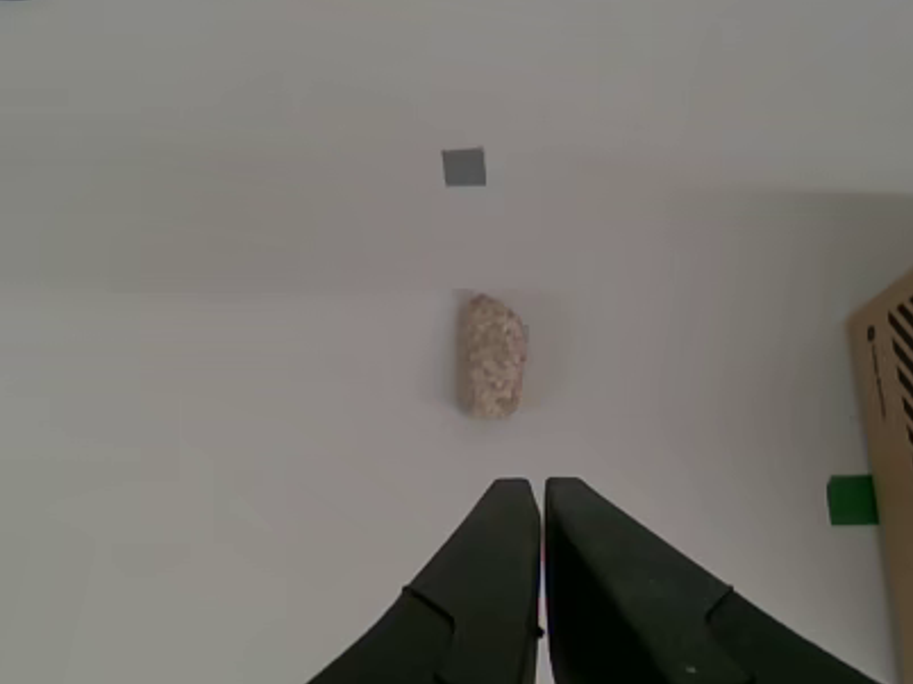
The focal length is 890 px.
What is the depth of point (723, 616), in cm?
6.9
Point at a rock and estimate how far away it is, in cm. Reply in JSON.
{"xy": [489, 357], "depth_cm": 41.6}
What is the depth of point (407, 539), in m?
0.42
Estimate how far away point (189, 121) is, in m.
0.48
